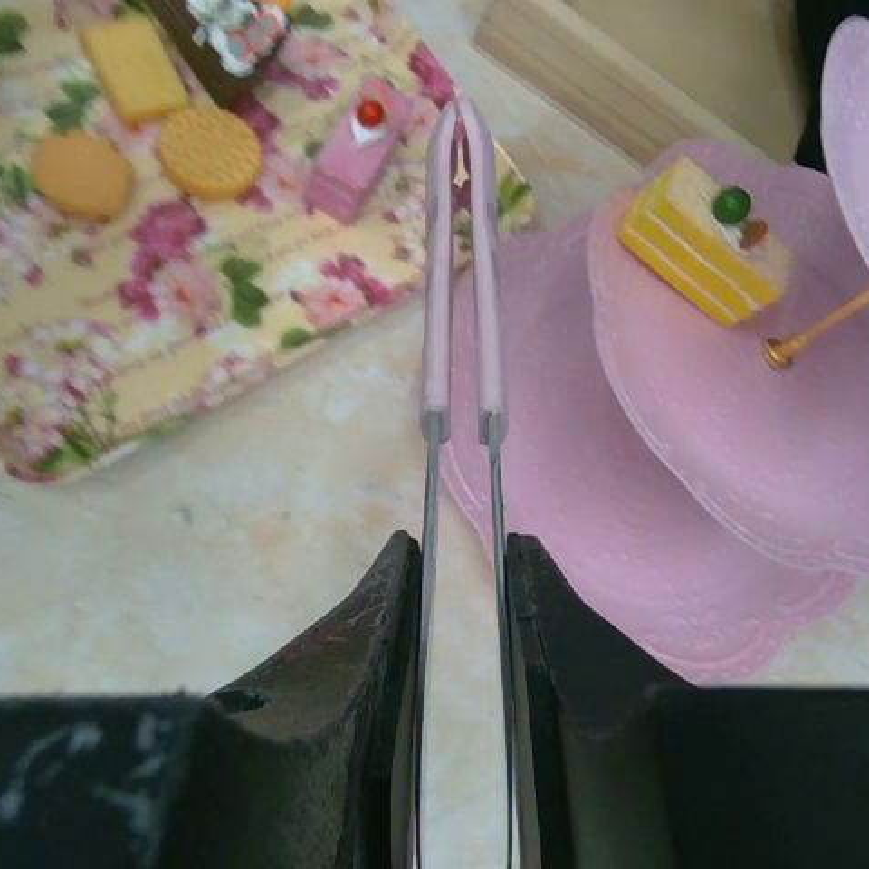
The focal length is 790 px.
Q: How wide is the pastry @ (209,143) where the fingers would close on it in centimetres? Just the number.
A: 4.7
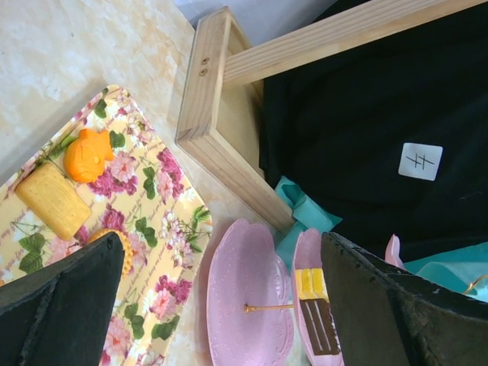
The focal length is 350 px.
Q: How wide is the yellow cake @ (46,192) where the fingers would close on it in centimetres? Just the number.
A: 3.4
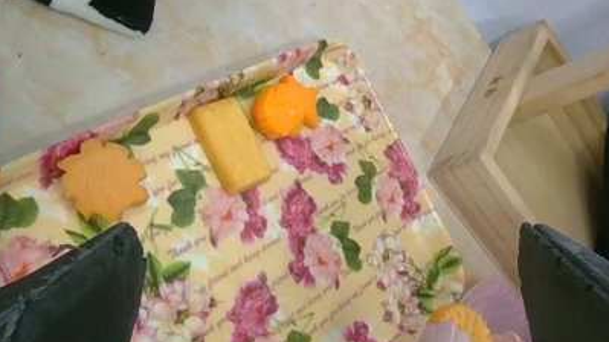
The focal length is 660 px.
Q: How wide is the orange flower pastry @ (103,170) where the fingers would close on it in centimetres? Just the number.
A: 3.8
